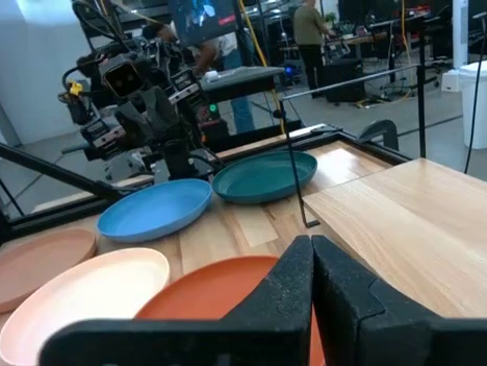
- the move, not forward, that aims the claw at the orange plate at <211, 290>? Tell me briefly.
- I'd say 9.0 centimeters to the left and 18.1 centimeters down.
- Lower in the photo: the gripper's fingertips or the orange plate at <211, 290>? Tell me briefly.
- The orange plate at <211, 290> is lower in the photo.
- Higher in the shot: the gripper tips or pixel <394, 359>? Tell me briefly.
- In the shot, the gripper tips appear higher than pixel <394, 359>.
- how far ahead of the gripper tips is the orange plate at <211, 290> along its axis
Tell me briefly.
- That'd be 21.6 centimeters.
